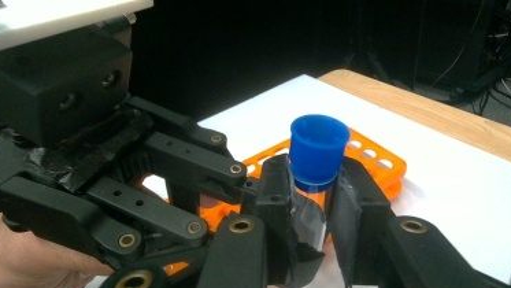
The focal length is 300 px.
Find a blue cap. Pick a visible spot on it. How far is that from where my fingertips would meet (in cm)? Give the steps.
Where the fingertips would meet: pixel (303, 181), depth ≈ 11.2 cm
Blue cap: pixel (319, 133), depth ≈ 7.5 cm
Forward = object depth - fingertip depth = 7.5 - 11.2 = -3.7 cm
Right of the fingertips ≈ 0.1 cm
Down from the fingertips ≈ -1.4 cm
Straight-line distance = sqrt(forward^2 + right^2 + down^2) = sqrt((-3.7)^2 + 0.1^2 + (-1.4)^2) = 4.0 cm
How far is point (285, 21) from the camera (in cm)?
125.1
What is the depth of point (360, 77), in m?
0.60
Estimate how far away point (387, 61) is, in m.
1.51
